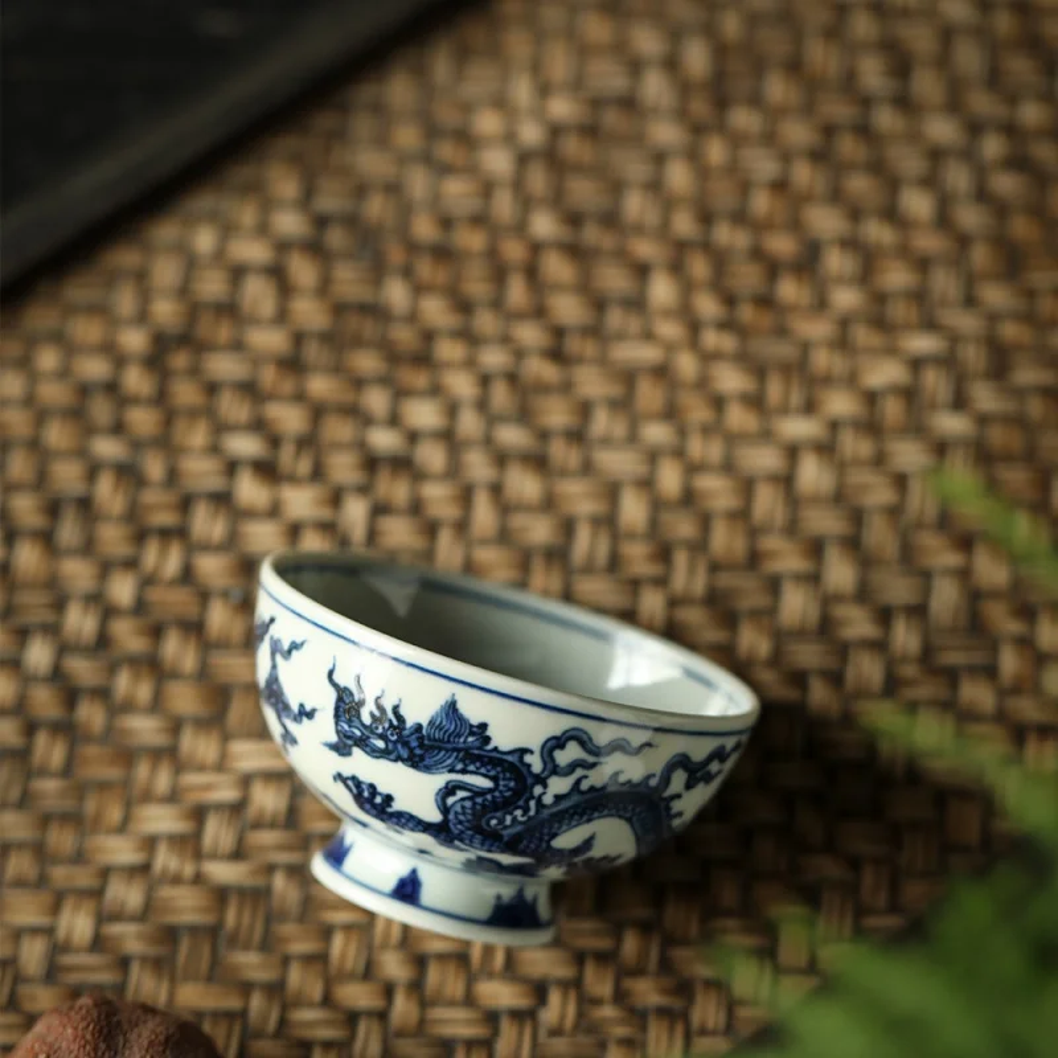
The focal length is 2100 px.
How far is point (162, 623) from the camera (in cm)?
34.4
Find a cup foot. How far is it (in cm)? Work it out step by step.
Pixel: (433, 890)
Endpoints: (314, 856), (554, 930)
Apparent size = sqrt((554 - 314)**2 + (930 - 856)**2) = 251 px
Actual size ~ 3.8 cm
Distance = focal length * actual size / apparent size = 2100 * 3.8 / 251 = 31.8 cm
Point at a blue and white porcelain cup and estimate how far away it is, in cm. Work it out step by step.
Pixel: (480, 738)
Endpoints: (258, 679), (710, 798)
Apparent size = sqrt((710 - 258)**2 + (798 - 679)**2) = 467 px
Actual size ~ 6.6 cm
Distance = focal length * actual size / apparent size = 2100 * 6.6 / 467 = 29.7 cm
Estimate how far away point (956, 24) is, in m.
0.372
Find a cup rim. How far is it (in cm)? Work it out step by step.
Pixel: (500, 680)
Endpoints: (258, 573), (758, 716)
Apparent size = sqrt((758 - 258)**2 + (716 - 573)**2) = 520 px
Actual size ~ 7.4 cm
Distance = focal length * actual size / apparent size = 2100 * 7.4 / 520 = 29.9 cm
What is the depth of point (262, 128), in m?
0.365
